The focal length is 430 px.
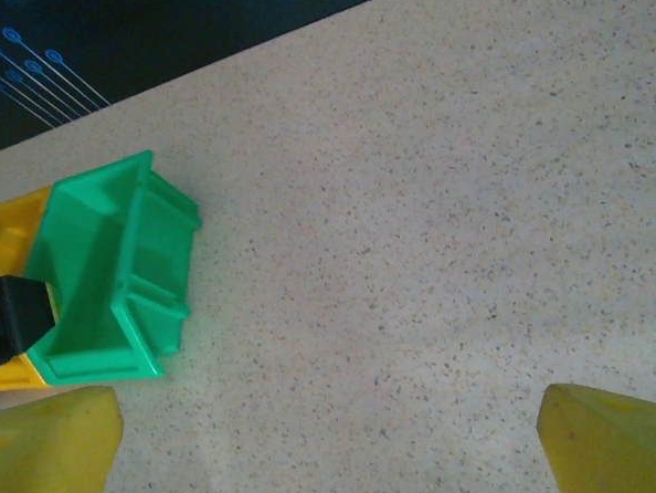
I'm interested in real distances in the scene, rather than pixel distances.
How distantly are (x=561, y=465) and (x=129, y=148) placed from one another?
1.766 ft

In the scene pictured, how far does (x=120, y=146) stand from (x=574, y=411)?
0.56 metres

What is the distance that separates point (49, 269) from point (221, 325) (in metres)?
0.17

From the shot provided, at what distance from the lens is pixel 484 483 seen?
0.799 ft

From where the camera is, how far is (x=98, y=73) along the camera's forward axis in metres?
0.53

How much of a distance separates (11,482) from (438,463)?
24.3cm

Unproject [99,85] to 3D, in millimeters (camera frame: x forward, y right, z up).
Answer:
(544, -292, 206)

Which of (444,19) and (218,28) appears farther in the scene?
(218,28)

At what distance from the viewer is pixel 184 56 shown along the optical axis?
50.7 centimetres

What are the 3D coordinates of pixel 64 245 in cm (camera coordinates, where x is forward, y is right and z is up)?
(39.0, -24.2, 0.1)

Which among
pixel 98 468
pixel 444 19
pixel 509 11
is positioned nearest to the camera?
pixel 98 468

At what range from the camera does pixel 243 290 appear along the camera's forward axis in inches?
14.32

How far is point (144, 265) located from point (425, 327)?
21.7 centimetres

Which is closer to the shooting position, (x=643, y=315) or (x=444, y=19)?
(x=643, y=315)

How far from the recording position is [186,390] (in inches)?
13.64

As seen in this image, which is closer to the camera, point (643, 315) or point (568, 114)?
point (643, 315)

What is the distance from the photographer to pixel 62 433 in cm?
7.4

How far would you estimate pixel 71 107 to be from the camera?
22.70 inches

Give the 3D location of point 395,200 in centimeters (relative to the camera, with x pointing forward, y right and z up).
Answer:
(34.0, 5.3, 3.6)

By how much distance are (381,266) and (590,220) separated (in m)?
0.14

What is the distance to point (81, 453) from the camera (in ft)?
0.26

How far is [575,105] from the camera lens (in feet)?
1.02

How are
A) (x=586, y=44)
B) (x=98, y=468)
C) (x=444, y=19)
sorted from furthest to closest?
(x=444, y=19) → (x=586, y=44) → (x=98, y=468)
